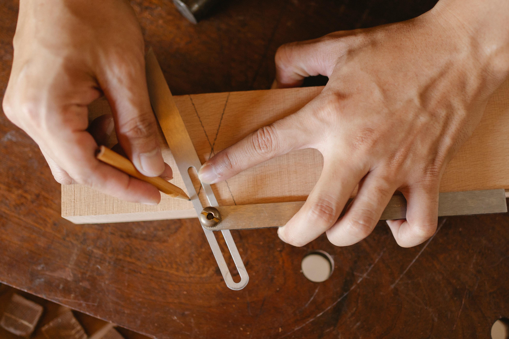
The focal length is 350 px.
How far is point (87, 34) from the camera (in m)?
0.197
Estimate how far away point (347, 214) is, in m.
0.239
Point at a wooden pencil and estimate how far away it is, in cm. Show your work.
Location: (136, 174)
Edge pixels: (97, 152), (188, 200)
Apparent size = √((188 - 97)² + (200 - 152)²) = 103 px
Physical size ≈ 6.2 cm
Distance = focal length × physical size / apparent size = 350 × 6.2 / 103 = 21.1 cm
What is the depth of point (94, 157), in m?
0.197
